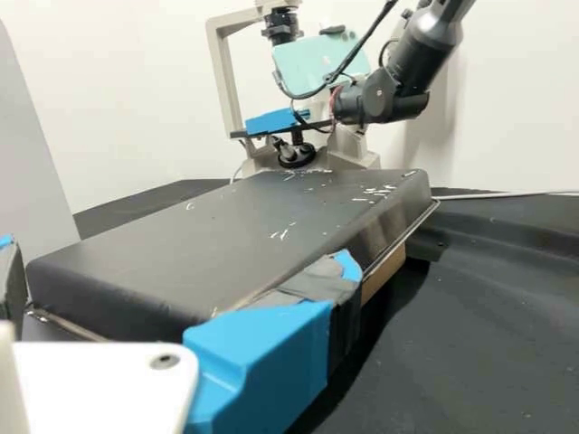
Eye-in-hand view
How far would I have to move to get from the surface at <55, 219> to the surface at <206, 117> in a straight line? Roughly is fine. 78 centimetres.
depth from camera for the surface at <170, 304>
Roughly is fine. 25 centimetres.
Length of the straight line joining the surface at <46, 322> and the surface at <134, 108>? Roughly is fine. 96 centimetres.
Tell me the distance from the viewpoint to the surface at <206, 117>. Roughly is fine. 115 centimetres.
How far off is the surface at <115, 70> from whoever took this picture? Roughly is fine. 114 centimetres.
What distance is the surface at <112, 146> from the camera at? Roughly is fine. 115 centimetres.
